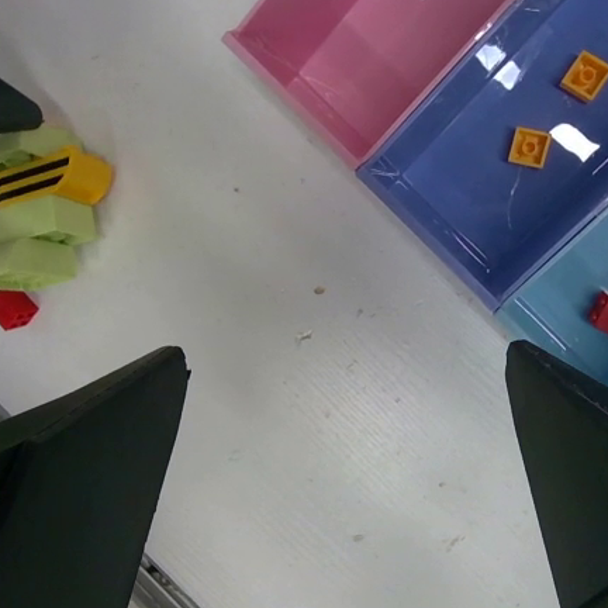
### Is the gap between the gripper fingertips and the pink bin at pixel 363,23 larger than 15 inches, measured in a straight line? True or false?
False.

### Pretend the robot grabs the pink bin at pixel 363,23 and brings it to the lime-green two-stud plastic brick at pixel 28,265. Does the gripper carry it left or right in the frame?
Left.

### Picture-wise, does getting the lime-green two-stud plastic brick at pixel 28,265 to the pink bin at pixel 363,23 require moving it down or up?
Up.

